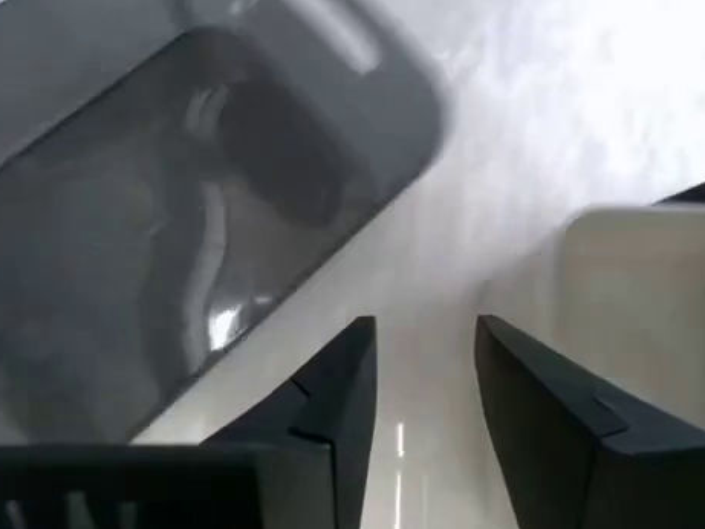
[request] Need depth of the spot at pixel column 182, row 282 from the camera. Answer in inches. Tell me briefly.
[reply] About 8.5 in from the camera.
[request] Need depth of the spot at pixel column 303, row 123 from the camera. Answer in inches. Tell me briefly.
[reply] About 9.1 in from the camera.
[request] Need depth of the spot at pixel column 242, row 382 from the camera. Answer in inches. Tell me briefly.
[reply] About 8.4 in from the camera.
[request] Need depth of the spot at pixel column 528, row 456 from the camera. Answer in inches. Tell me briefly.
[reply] About 3.1 in from the camera.
